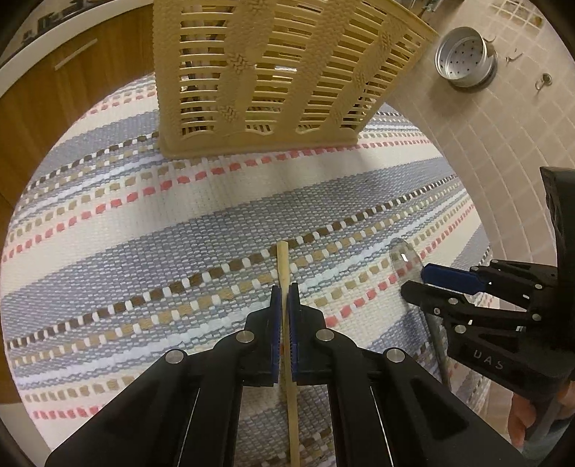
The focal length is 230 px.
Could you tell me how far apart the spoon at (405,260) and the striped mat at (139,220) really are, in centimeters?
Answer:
20.8 cm
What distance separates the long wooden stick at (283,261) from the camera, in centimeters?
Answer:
14.1 cm
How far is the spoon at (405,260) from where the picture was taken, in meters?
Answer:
0.177 m
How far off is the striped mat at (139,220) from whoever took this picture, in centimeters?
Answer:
12.4 cm
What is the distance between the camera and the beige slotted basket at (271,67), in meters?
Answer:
0.105 m
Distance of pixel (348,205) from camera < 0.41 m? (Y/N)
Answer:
Y
